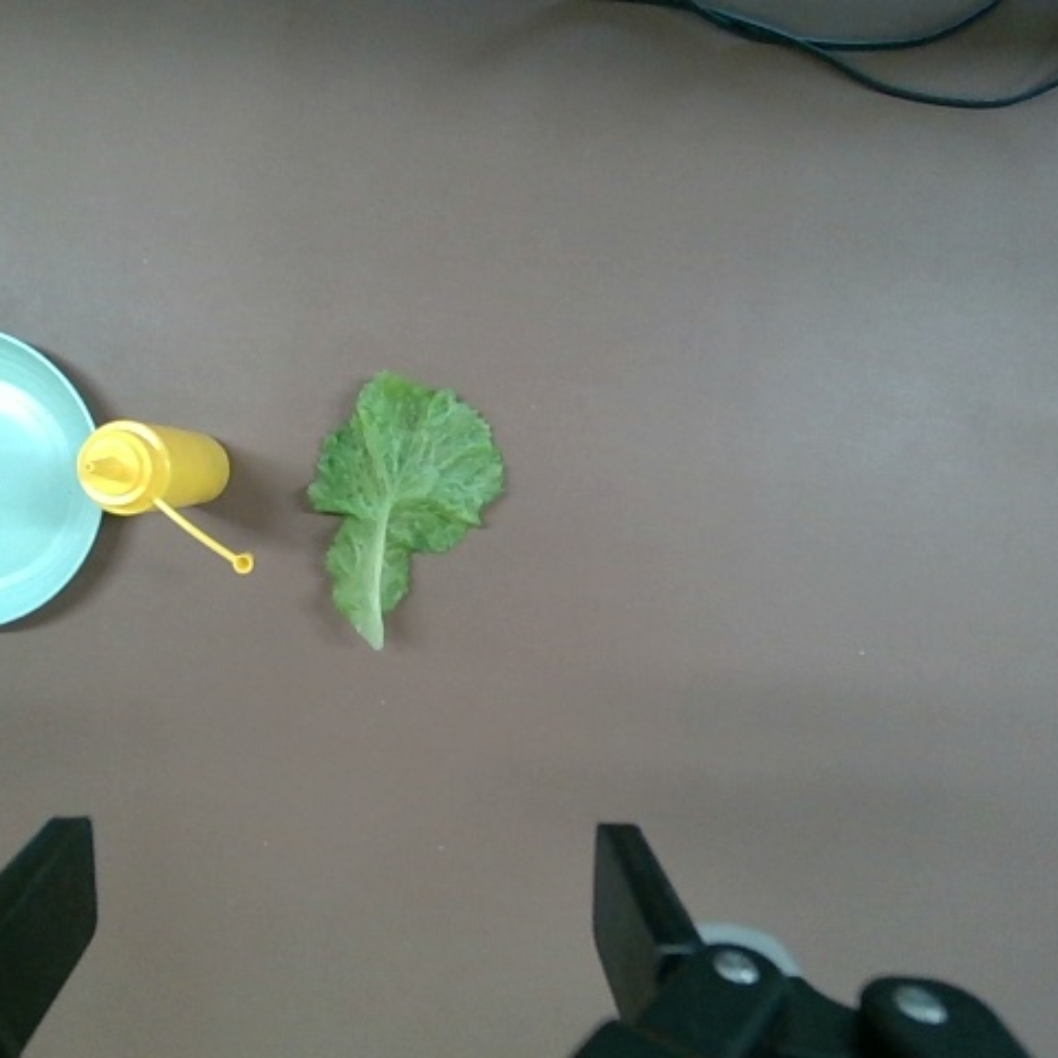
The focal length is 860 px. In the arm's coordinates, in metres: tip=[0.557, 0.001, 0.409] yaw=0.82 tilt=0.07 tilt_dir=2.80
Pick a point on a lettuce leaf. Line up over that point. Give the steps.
Lettuce leaf: pixel (411, 472)
Where the gripper would land: (403, 590)
Gap right in the picture: about 0.006 m
Gap up in the picture: about 0.077 m
Picture right, in the arm's axes = (cos(yaw), sin(yaw)) = (cos(0.82), sin(0.82)) = (0.682, 0.731)
Picture up, in the arm's axes = (-sin(yaw), cos(yaw)) = (-0.731, 0.682)
Move = gap right * picture right + gap up * picture up = 0.006 * (0.682, 0.731) + 0.077 * (-0.731, 0.682) = (-0.052, 0.057) m
Target = tip + move = (0.557, 0.001) + (-0.052, 0.057) = (0.505, 0.058) m
Length of the move = sqrt((-0.052)^2 + 0.057^2) = 0.077 m
Lined up before moving (within 0.02 m)? 0.077 >= 0.02, so no
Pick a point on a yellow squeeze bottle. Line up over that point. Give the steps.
Yellow squeeze bottle: pixel (135, 468)
Where the gripper would land: (403, 590)
Gap right in the picture: about -0.127 m
Gap up in the picture: about 0.079 m
Picture right, in the arm's axes = (cos(yaw), sin(yaw)) = (cos(0.82), sin(0.82)) = (0.682, 0.731)
Picture up, in the arm's axes = (-sin(yaw), cos(yaw)) = (-0.731, 0.682)
Move = gap right * picture right + gap up * picture up = -0.127 * (0.682, 0.731) + 0.079 * (-0.731, 0.682) = (-0.144, -0.039) m
Target = tip + move = (0.557, 0.001) + (-0.144, -0.039) = (0.413, -0.038) m
Length of the move = sqrt((-0.144)^2 + (-0.039)^2) = 0.149 m
Lined up before moving (within 0.02 m)? 0.149 >= 0.02, so no
